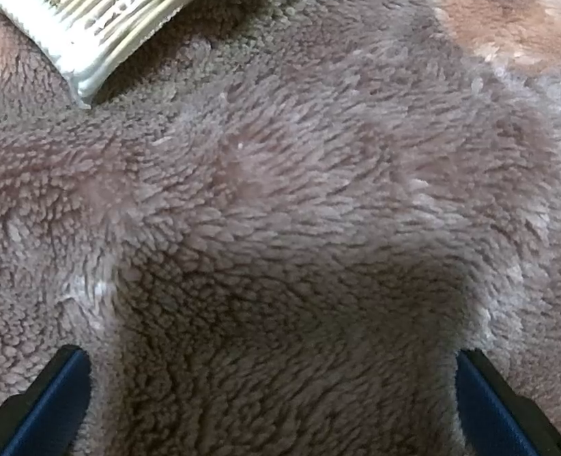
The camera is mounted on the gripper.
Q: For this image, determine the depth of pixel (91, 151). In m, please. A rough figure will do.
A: About 0.09 m
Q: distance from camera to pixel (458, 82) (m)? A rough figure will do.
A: About 0.09 m
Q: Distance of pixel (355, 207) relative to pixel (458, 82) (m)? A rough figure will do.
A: About 0.05 m
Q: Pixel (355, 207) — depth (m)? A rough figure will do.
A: About 0.08 m
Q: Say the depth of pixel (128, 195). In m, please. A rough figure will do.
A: About 0.08 m
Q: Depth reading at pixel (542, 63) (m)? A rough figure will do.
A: About 0.10 m
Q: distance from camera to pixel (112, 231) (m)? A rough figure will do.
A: About 0.08 m
